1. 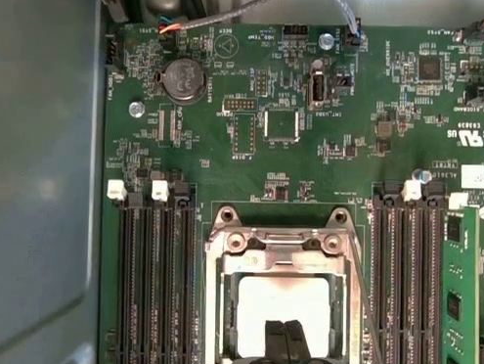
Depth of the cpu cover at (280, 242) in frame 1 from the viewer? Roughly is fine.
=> 0.18 meters.
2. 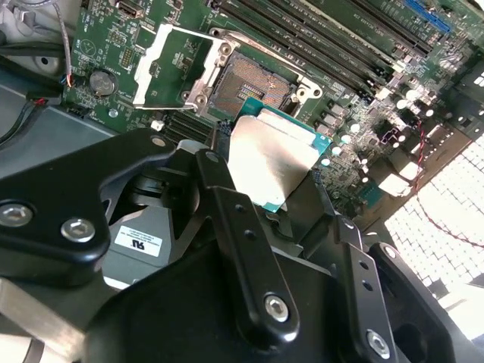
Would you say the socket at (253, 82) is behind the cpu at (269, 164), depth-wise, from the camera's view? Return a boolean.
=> True
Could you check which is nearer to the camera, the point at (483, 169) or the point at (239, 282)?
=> The point at (239, 282).
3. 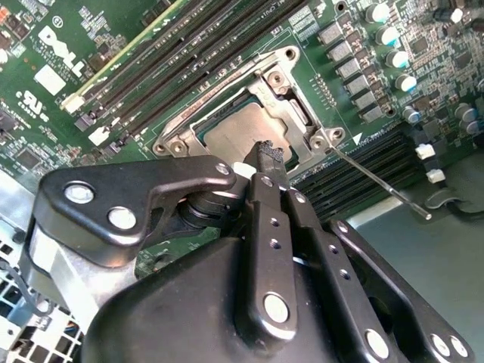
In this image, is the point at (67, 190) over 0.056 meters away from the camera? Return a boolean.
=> True
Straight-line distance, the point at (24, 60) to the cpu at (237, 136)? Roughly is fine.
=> 0.12 meters.
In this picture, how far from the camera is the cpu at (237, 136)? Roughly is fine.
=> 0.17 meters.
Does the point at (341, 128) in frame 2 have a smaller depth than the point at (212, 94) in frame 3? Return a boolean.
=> False
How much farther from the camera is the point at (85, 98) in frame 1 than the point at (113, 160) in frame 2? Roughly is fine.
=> 0.10 meters.
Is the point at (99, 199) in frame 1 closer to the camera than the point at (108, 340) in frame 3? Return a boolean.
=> False
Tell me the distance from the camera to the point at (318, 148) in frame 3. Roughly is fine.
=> 0.18 meters.
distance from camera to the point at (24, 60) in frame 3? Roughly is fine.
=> 0.16 meters.
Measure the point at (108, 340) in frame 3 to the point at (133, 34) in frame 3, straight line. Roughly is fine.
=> 0.15 meters.
